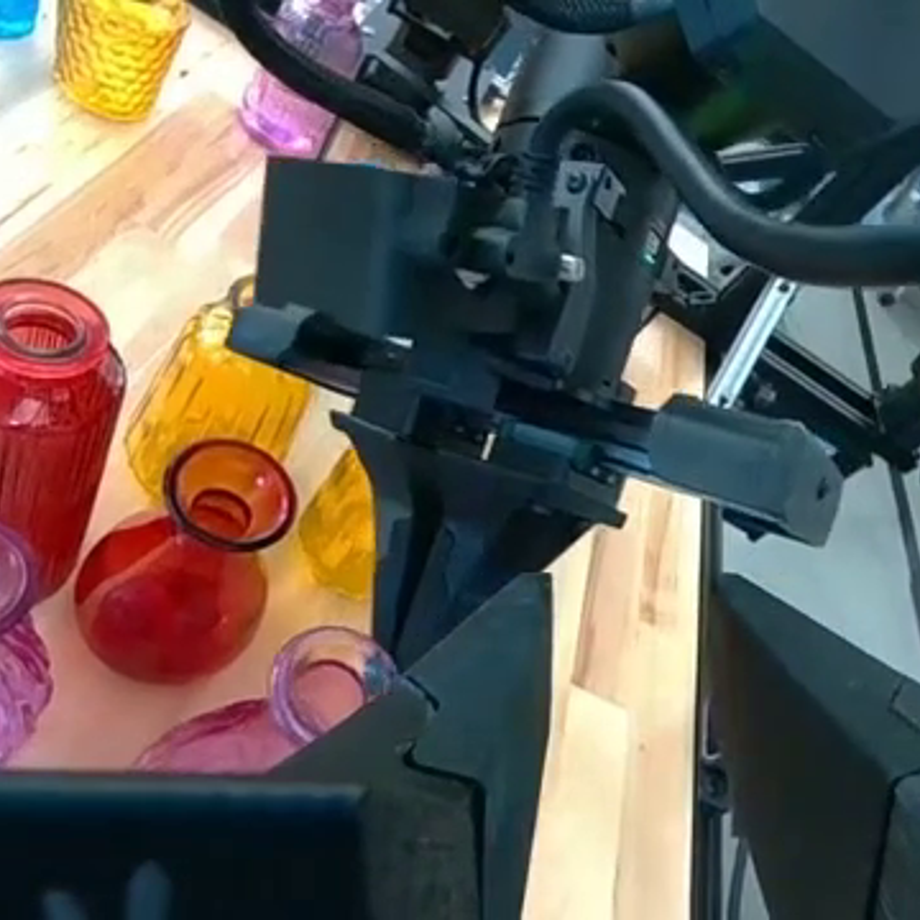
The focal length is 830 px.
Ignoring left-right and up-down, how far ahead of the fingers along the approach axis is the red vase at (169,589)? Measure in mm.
166 mm
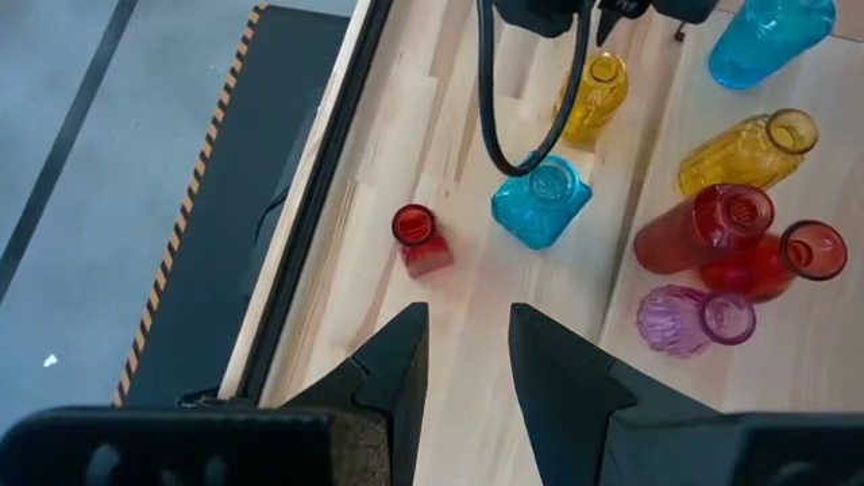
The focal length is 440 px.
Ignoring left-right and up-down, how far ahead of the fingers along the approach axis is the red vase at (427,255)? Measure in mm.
281 mm
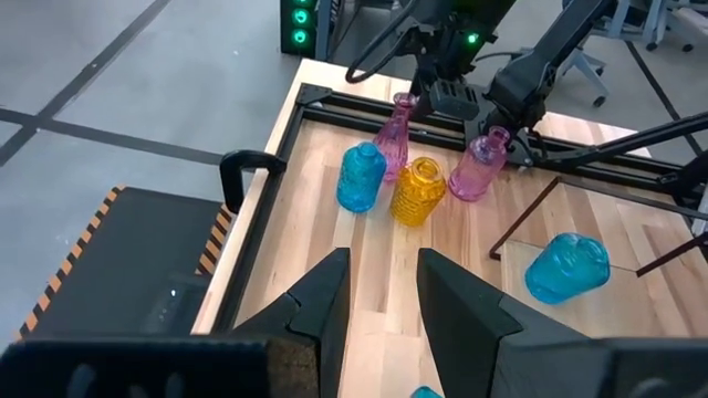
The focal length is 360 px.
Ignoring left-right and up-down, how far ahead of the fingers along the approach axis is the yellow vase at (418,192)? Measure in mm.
372 mm
